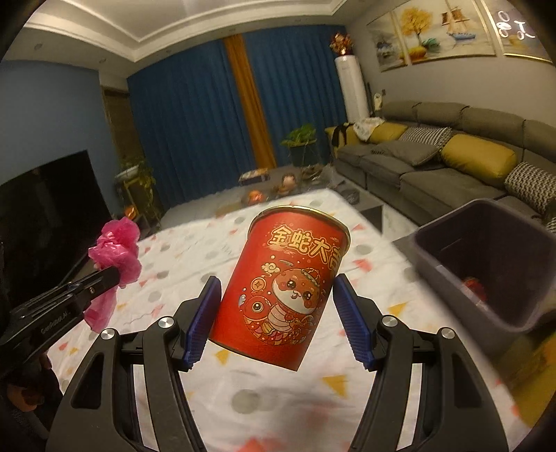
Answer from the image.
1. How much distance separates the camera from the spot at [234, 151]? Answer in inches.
About 119.9 in.
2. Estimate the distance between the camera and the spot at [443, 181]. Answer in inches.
About 41.3 in.
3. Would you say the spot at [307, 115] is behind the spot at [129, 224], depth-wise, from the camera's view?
Yes.
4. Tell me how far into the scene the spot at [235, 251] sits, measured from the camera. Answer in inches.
About 17.2 in.
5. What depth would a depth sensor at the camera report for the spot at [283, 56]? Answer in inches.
About 97.7 in.
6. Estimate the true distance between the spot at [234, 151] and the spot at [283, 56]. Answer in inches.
About 67.5 in.
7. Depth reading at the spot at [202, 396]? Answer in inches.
About 6.9 in.
